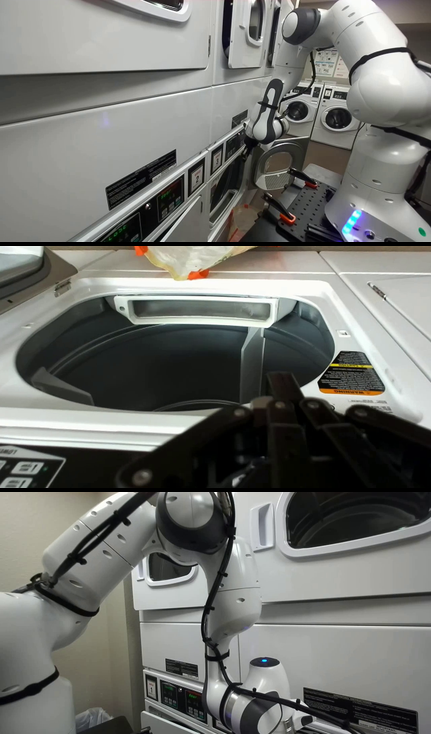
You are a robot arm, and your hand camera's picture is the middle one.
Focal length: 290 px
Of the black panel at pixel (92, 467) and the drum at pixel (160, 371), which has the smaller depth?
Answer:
The black panel
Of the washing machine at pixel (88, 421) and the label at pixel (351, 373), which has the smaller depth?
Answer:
The washing machine
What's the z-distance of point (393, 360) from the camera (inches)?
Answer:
Approximately 15.2 in
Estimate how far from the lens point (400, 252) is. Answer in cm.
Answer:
Approximately 89.1 cm
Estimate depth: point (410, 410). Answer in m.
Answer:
Approximately 0.318 m
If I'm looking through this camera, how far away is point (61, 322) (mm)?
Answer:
Approximately 589 mm
